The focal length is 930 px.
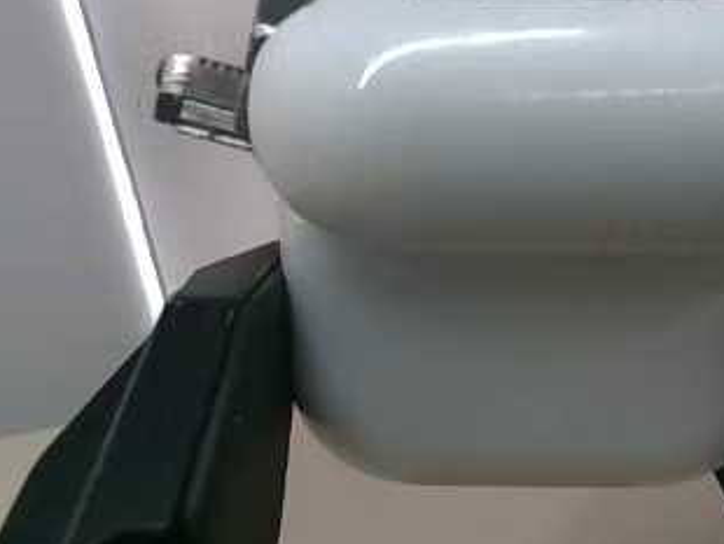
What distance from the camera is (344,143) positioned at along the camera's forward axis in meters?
0.071

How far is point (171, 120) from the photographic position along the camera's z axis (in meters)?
0.155

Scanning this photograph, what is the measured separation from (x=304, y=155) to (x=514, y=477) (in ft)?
0.134

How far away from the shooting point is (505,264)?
8.4 cm

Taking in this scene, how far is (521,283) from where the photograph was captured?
0.085 metres

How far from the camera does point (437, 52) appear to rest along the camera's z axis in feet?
0.227

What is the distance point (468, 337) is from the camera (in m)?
0.088

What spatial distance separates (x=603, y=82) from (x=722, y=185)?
1.3 cm

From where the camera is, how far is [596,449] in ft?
0.296

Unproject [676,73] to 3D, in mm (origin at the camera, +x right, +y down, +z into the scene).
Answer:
(24, -15, 68)

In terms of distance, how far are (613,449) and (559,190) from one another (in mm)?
32

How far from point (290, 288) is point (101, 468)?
0.031m

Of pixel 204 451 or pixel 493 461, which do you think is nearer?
pixel 204 451

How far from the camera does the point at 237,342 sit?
0.078 m

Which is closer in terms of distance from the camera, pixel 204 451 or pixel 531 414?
pixel 204 451

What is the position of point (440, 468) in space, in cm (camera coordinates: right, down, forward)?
(0.8, 2.0, 9.3)

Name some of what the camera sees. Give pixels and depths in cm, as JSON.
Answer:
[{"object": "case", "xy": [557, 246], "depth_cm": 7.7}]
